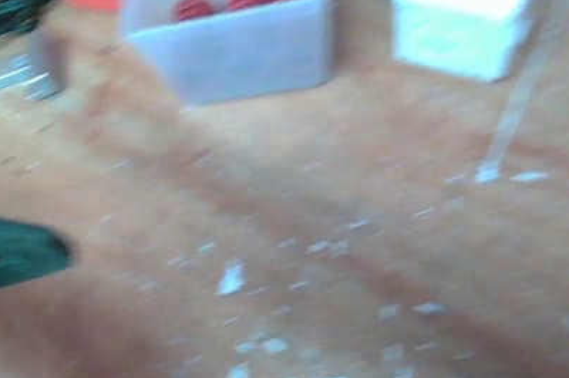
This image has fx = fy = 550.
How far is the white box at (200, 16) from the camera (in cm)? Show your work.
True span ~ 11.2 cm
Edges: (121, 16), (332, 16)
Apparent span = 332 - 121 = 211 px
Depth = focal length * true span / apparent span = 550 * 11.2 / 211 = 29.2 cm
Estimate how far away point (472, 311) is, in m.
0.258
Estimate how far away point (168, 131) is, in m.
0.345
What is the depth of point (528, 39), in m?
0.304
